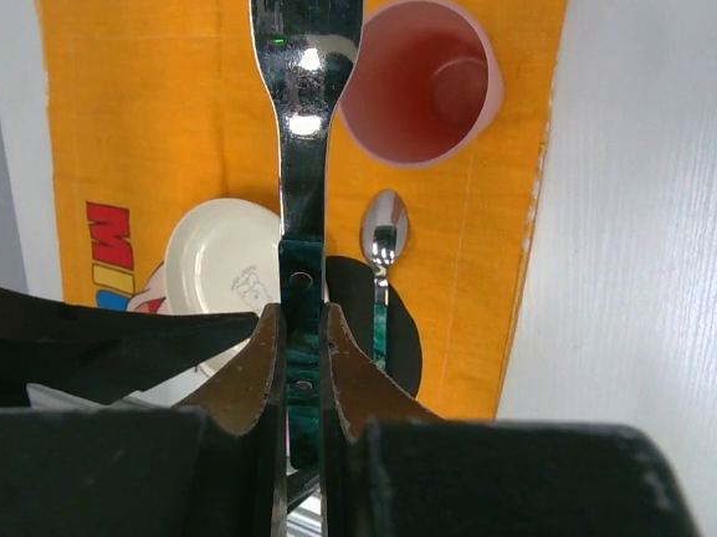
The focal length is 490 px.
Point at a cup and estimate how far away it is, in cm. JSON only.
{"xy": [425, 88], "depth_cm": 37.2}
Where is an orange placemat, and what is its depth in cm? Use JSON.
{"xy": [163, 126], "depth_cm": 50.8}
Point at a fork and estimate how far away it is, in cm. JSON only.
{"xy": [307, 11], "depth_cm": 10.5}
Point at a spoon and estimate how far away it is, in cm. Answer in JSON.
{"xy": [384, 226], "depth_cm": 41.1}
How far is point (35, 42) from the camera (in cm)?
58.4
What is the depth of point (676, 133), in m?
0.31
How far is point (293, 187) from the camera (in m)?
0.12
